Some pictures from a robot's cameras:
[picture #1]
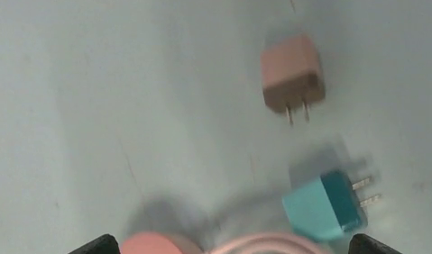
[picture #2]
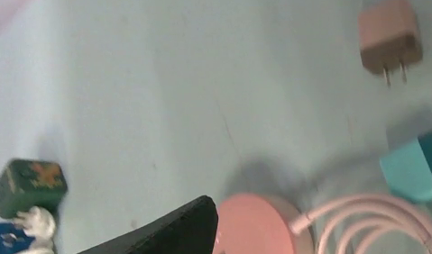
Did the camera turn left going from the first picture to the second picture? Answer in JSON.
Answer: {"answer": "yes"}
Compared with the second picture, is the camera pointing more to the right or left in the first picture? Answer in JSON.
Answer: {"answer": "right"}
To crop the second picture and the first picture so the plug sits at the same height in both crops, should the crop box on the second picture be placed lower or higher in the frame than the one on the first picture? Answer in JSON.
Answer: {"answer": "higher"}
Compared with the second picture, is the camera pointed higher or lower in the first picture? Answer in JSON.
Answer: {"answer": "higher"}
